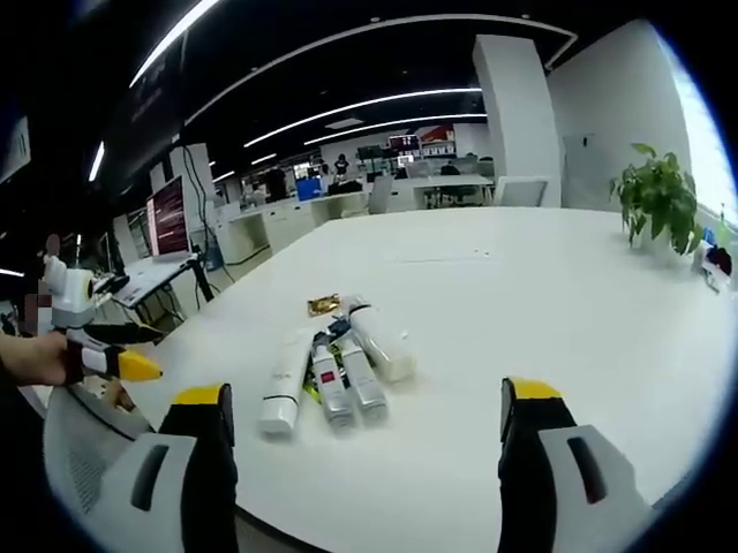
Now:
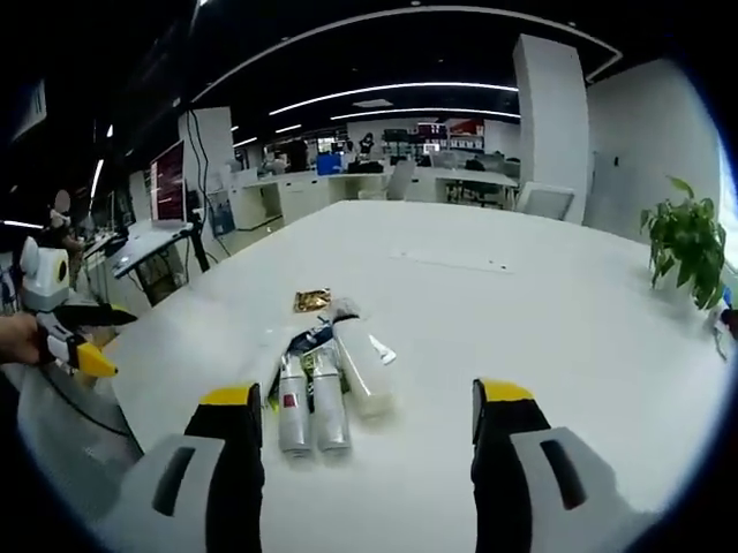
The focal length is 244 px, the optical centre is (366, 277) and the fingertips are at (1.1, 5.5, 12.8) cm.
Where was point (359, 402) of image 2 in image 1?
[384, 371]
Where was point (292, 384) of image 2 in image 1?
[325, 365]
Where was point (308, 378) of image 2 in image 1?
[337, 360]
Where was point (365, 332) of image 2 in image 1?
[379, 317]
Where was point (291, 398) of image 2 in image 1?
[329, 374]
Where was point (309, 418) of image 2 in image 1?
[346, 389]
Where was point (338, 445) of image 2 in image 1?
[376, 404]
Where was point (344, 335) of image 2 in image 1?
[361, 321]
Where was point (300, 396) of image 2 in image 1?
[335, 373]
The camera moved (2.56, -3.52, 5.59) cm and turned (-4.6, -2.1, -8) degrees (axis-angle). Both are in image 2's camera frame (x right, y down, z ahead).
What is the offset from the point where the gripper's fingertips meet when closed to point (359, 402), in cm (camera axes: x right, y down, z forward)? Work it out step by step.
Match in image 1: (384, 371)
Lens distortion: too large to triangulate
Depth ≈ 22.0 cm
Right of the camera ≈ -0.7 cm
Down from the camera ≈ 12.4 cm
From the fingertips = (right, down, depth) - fingertips = (-0.7, 12.4, 22.0) - (1.1, 5.5, 12.8) = (-1.8, 6.9, 9.2) cm
Is that point where the fingertips would close? no
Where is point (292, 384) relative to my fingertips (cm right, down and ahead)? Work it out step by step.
Match in image 1: (325, 365)
Lens distortion: too large to triangulate
Depth ≈ 22.7 cm
Right of the camera ≈ -7.6 cm
Down from the camera ≈ 11.0 cm
From the fingertips = (right, down, depth) - fingertips = (-7.6, 11.0, 22.7) - (1.1, 5.5, 12.8) = (-8.7, 5.5, 9.9) cm
Is that point where the fingertips would close? no
